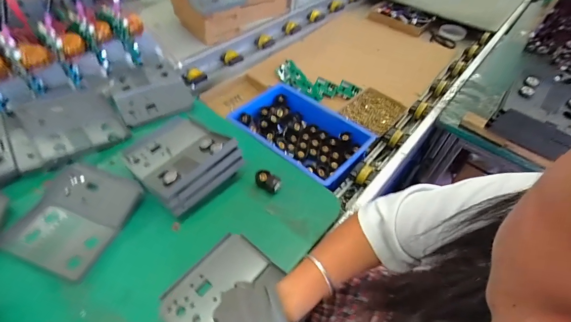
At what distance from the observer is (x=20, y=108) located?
620 millimetres

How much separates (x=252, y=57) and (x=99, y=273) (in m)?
0.814

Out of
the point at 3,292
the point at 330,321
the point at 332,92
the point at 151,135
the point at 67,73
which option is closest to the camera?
the point at 3,292

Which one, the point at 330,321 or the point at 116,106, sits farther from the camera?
the point at 116,106

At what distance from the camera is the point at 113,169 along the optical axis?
0.535 meters

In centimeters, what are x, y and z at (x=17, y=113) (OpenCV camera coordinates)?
(-55.3, -9.9, 61.0)

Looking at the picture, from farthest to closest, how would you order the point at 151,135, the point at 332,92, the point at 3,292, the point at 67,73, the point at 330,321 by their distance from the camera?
1. the point at 332,92
2. the point at 67,73
3. the point at 151,135
4. the point at 330,321
5. the point at 3,292

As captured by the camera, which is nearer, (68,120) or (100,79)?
(68,120)

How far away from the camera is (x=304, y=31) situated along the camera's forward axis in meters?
1.138

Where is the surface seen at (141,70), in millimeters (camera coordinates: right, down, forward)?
(-364, -229, 746)

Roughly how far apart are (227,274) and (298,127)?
0.418 meters

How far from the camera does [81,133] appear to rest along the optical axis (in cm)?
60.9

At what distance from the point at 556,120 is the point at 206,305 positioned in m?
0.774

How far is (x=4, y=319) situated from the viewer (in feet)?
1.316

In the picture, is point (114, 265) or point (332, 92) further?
point (332, 92)

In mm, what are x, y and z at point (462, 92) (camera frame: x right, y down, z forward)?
(492, -190, 820)

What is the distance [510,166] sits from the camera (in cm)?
71.0

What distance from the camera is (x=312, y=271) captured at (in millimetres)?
384

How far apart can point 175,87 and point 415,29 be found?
0.981 m

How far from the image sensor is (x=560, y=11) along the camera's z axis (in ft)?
3.481

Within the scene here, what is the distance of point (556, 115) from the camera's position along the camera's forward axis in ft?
2.073

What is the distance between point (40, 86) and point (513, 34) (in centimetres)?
147.4

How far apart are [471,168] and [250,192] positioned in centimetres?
61.2
